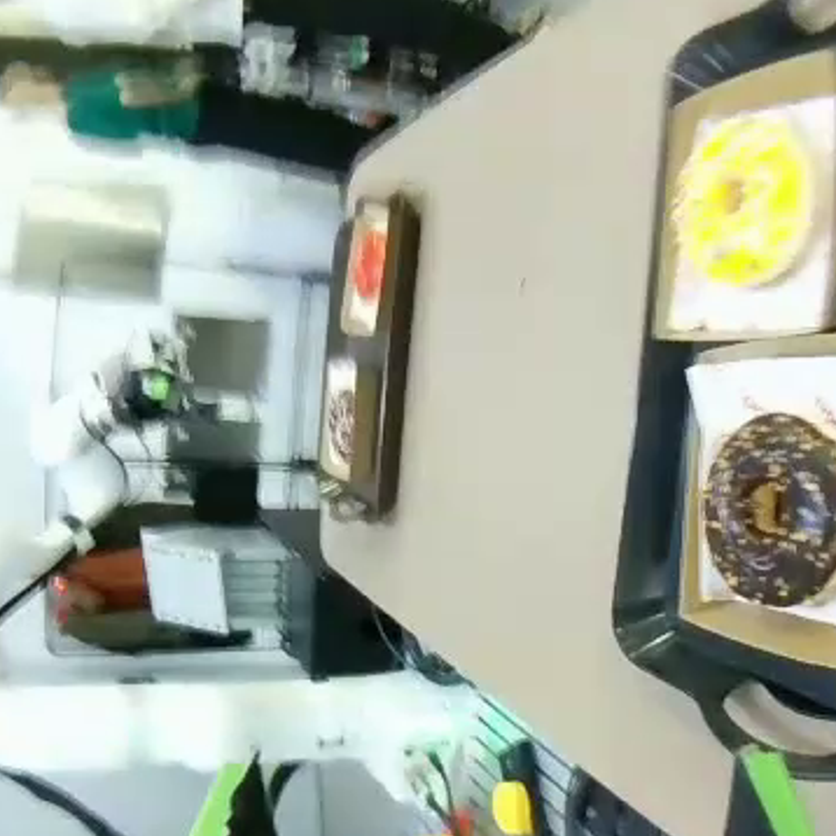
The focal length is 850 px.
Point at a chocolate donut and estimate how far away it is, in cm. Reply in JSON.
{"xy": [783, 510], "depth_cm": 38.1}
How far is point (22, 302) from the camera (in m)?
3.72
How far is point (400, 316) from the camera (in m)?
0.92
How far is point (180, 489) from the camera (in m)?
4.29
